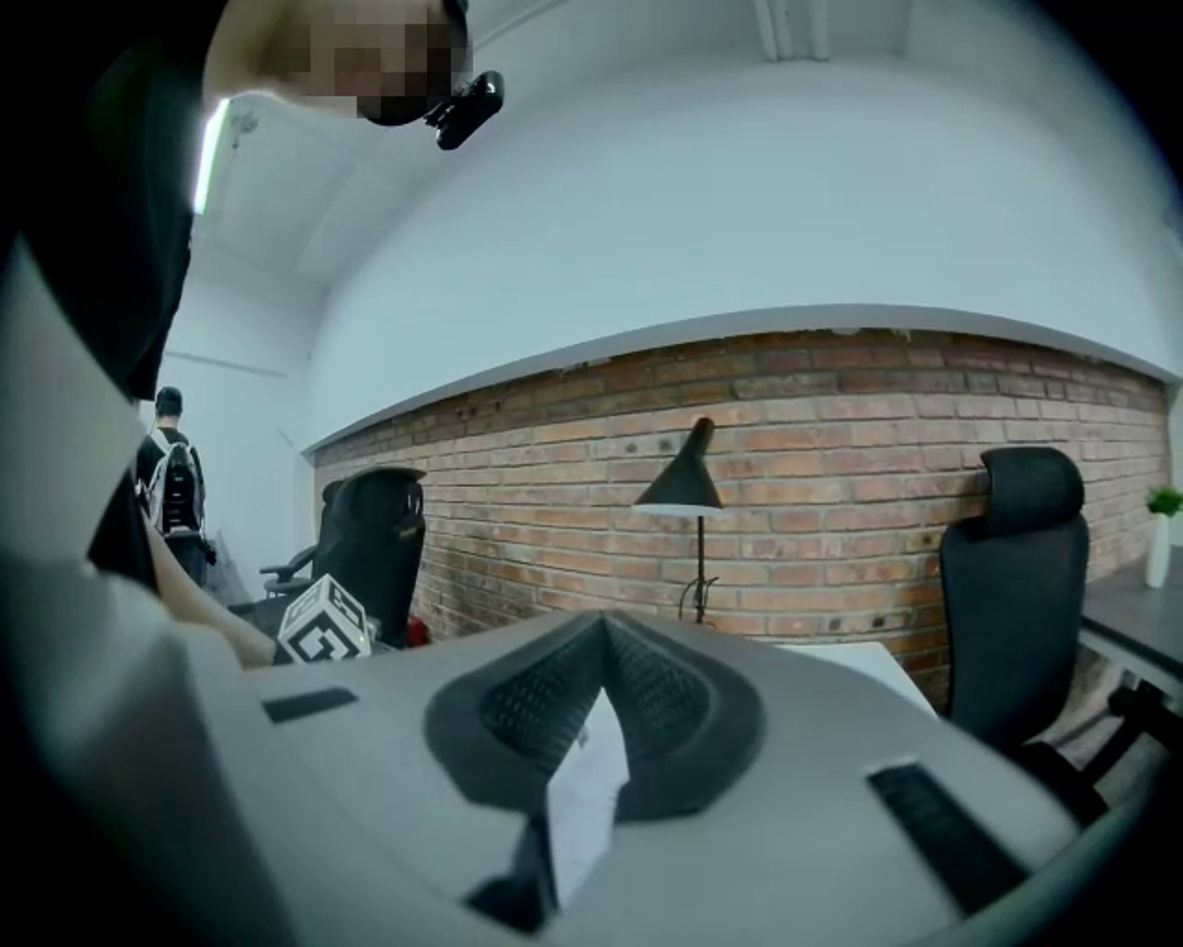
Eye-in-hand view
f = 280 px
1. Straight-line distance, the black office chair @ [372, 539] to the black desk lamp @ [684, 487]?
roughly 0.729 m
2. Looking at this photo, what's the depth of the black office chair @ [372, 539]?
roughly 0.576 m
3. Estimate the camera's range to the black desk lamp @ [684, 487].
roughly 0.400 m
